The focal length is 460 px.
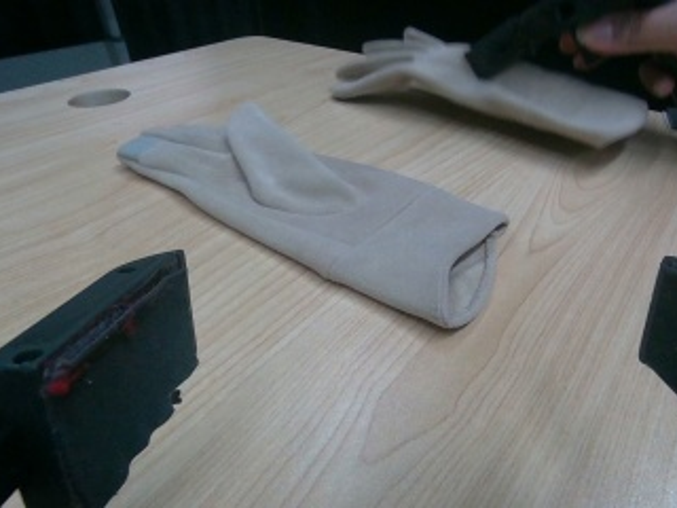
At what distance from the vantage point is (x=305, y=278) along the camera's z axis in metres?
0.205

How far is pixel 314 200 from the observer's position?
256mm

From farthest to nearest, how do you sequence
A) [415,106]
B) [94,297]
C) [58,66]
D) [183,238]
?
[58,66] > [415,106] > [183,238] > [94,297]

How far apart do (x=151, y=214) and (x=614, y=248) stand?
237mm

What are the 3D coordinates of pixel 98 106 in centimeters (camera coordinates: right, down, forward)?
(-20.1, -12.4, 40.1)

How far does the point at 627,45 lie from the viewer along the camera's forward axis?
257mm

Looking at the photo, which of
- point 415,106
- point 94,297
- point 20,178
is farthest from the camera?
point 415,106

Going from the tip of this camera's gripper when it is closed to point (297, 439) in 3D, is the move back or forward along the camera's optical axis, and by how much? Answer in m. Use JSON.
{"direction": "forward", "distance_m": 0.030}

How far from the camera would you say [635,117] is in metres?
0.285

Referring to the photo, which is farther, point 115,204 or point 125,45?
point 125,45

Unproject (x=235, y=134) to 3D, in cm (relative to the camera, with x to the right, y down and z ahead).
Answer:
(-6.2, -7.3, 28.6)

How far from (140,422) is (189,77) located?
17.70 inches

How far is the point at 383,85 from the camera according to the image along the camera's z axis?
0.366 metres

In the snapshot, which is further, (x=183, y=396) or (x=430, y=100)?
(x=430, y=100)

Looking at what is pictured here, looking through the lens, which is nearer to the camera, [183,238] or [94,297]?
[94,297]

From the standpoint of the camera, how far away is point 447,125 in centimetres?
33.7

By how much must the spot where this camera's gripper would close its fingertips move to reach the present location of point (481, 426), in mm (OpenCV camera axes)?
(26, 47, 28)

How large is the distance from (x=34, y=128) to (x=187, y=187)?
0.189 metres

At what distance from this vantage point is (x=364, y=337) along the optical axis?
0.174 meters

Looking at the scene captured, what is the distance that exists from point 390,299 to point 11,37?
58.18 inches

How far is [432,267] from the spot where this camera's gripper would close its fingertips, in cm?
9.6

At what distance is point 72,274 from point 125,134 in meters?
0.169

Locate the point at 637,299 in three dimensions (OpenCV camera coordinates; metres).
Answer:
(0.125, 0.019, 0.181)

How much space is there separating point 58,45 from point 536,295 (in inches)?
61.26

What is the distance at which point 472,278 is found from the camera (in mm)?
199

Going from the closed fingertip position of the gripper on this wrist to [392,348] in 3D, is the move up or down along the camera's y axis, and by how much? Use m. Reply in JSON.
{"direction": "down", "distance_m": 0.027}

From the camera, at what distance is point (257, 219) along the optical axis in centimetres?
24.2
